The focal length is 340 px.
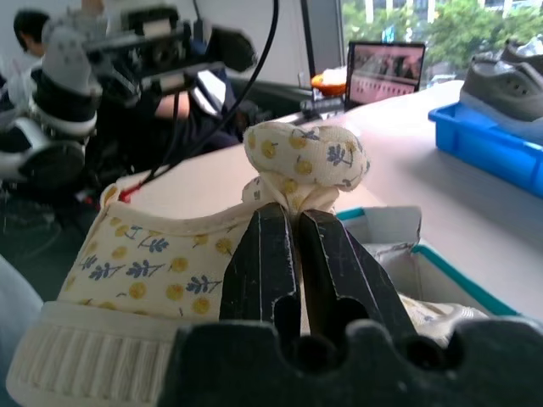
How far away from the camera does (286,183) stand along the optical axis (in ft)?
0.333

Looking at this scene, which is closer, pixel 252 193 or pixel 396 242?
pixel 252 193

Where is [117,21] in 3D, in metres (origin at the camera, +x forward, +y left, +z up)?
(0.225, 0.102, 0.123)

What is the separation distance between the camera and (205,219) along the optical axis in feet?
0.431

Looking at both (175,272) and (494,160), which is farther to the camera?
(494,160)

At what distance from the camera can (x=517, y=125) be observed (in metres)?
0.416

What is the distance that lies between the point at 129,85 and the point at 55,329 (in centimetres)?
19.6

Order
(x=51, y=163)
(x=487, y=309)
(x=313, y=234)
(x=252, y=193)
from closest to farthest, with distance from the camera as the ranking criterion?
1. (x=313, y=234)
2. (x=252, y=193)
3. (x=487, y=309)
4. (x=51, y=163)

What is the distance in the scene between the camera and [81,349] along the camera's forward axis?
0.108 meters

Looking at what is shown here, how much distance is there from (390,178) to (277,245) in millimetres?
528

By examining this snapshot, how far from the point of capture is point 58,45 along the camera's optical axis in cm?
25.9

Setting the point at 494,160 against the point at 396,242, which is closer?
the point at 396,242

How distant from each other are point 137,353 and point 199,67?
22.4 cm

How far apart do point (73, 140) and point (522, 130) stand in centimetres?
52.3

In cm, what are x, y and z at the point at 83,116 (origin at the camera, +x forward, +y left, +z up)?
(32.9, 18.2, 8.6)

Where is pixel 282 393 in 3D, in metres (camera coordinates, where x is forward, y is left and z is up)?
(0.050, -0.002, -0.029)

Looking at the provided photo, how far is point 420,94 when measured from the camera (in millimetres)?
945

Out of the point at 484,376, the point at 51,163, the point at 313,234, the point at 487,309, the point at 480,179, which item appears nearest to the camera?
the point at 484,376

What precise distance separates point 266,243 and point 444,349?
0.039m

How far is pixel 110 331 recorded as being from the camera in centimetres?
11.2

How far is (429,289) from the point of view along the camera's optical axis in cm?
25.3

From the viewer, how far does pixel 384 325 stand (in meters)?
0.063

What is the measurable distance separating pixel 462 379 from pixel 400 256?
0.226 meters
